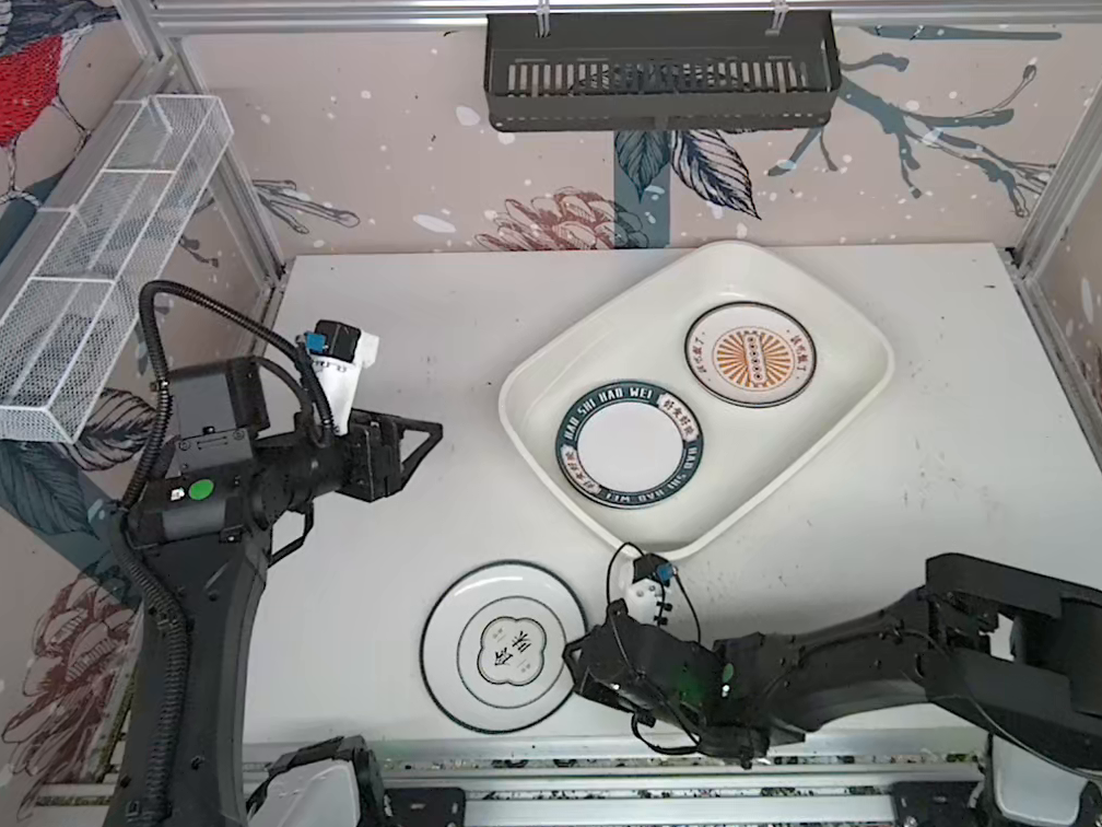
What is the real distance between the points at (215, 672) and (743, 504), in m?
0.563
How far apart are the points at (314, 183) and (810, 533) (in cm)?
84.5
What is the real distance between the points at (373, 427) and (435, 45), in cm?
56.9
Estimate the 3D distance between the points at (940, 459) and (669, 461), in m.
0.351
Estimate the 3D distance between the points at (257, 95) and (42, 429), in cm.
56.9
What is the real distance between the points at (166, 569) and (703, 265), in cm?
78.5
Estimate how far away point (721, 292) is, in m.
1.165
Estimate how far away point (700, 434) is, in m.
0.989
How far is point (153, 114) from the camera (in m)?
0.920
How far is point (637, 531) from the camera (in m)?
0.932
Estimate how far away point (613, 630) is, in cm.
67.7
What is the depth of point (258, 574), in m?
0.518
